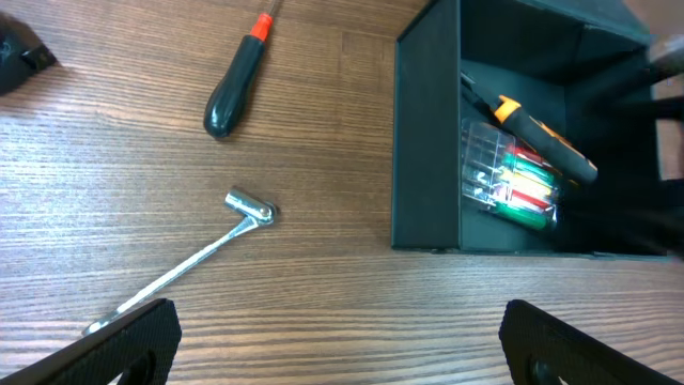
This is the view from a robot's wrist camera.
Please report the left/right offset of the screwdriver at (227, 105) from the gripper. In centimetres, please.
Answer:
Left by 7.5 centimetres
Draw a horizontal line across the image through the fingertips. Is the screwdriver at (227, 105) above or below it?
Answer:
Above
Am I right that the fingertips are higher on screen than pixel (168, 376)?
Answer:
Yes
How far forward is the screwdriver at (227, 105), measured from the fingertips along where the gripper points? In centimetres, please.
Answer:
15.8 centimetres
